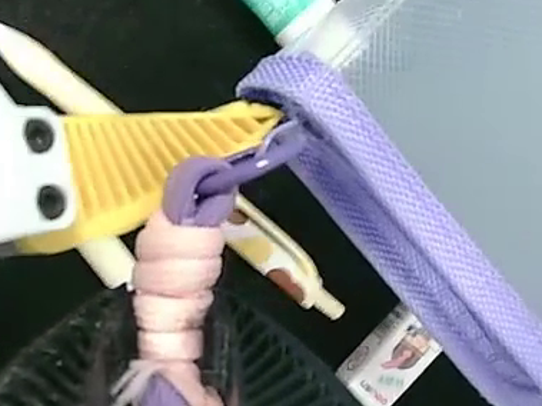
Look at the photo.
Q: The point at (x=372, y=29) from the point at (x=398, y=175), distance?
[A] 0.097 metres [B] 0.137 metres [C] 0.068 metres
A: A
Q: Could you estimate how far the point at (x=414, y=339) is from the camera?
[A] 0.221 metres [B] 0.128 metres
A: A
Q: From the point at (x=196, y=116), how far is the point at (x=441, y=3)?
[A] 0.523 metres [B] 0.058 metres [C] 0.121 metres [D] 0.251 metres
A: C
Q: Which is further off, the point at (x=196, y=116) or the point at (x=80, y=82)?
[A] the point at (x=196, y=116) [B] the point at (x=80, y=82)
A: B
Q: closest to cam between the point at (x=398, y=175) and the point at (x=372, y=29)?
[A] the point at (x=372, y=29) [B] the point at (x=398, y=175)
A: B
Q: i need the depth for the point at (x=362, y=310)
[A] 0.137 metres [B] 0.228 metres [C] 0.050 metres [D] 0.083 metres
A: B
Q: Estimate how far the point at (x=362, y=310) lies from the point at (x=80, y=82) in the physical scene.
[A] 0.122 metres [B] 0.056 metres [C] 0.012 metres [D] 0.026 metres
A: A
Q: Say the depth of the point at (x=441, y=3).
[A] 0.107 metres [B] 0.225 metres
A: B
